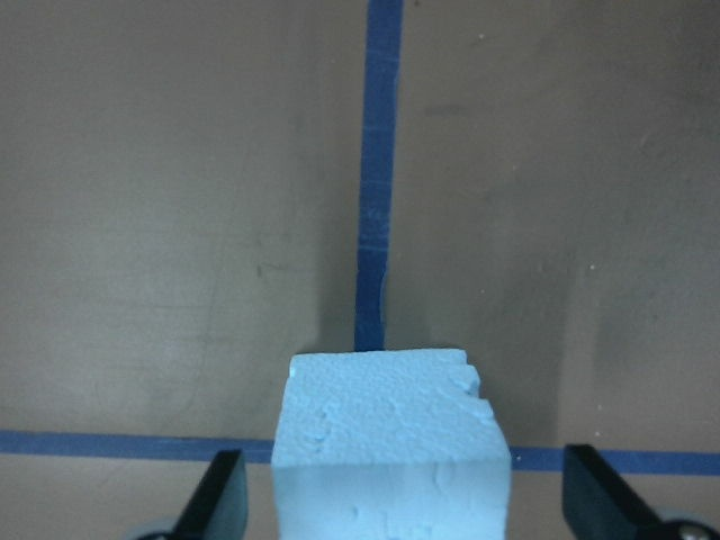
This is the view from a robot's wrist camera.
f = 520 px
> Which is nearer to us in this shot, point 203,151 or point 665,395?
point 203,151
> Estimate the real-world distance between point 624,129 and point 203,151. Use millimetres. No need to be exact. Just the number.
128
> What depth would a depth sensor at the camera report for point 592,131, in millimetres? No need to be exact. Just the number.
158
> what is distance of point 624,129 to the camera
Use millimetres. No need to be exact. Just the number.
158
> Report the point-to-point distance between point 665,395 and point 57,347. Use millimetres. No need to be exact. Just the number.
211
